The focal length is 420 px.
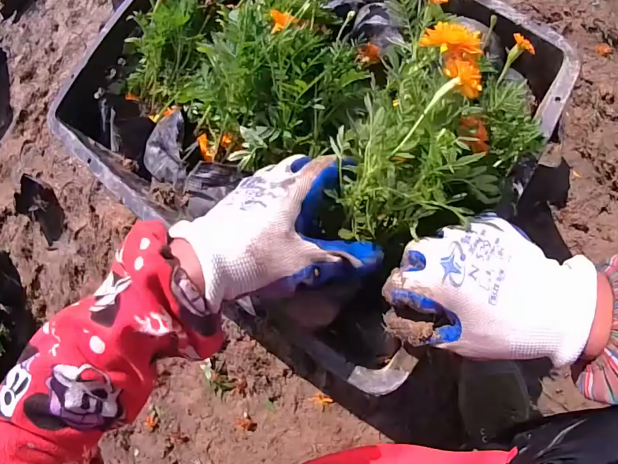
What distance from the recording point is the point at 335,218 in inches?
10.84

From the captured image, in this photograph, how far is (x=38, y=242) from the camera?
0.725m

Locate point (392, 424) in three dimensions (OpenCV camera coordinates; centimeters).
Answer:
(11.3, 26.8, 53.3)

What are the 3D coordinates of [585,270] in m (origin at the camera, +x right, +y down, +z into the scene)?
(0.162, 0.022, 0.208)

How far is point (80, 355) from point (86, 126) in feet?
1.136

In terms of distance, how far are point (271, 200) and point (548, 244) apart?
450 millimetres

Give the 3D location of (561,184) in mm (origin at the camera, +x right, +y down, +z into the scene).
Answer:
(362, -71, 524)

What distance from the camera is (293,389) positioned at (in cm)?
57.6

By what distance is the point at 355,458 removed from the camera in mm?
363

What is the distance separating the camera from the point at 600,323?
0.193 metres

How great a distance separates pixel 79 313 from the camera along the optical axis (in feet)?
0.719

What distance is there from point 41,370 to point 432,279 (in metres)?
0.235

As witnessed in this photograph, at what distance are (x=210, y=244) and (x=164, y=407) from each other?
51.9cm

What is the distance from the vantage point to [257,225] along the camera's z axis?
236 millimetres

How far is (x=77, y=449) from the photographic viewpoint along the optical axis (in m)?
0.207

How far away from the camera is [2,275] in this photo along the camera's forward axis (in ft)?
2.276

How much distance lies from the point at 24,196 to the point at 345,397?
26.82 inches
